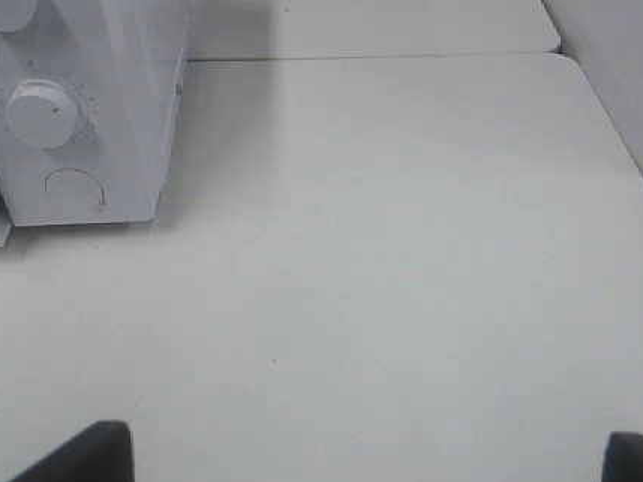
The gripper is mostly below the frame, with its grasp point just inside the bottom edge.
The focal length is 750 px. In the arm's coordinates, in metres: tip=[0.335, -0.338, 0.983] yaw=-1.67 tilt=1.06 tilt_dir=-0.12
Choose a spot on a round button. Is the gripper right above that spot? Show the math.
Round button: at (42, 116)
Going straight down, the gripper lands: below the image
Gap right in the image ≈ -0.177 m
Gap up in the image ≈ 0.299 m
Image right, in the arm's axes = (cos(yaw), sin(yaw)) = (cos(-1.67), sin(-1.67)) = (-0.099, -0.995)
Image up, in the arm's axes = (-sin(yaw), cos(yaw)) = (0.995, -0.099)
Move = gap right × image right + gap up × image up = -0.177 × (-0.099, -0.995) + 0.299 × (0.995, -0.099) = (0.315, 0.147) m
Goal = tip + move = (0.335, -0.338) + (0.315, 0.147) = (0.650, -0.191) m
Distance to move = √(0.315² + 0.147²) = 0.348 m
Lined up (within 0.02 m)? 0.348 ≥ 0.02, so no
